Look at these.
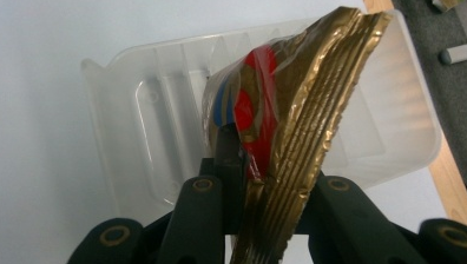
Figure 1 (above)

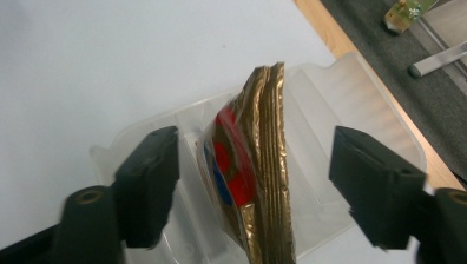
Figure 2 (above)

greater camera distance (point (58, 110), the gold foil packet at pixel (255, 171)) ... Point (58, 110)
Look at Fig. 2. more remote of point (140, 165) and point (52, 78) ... Point (52, 78)
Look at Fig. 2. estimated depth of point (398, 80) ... 113.8 cm
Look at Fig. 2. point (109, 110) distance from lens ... 27.3 cm
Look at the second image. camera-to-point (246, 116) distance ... 9.2 cm
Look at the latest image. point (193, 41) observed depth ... 31.7 cm
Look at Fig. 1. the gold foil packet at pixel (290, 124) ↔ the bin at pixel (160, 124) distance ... 20.0 cm
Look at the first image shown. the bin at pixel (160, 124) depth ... 24.6 cm
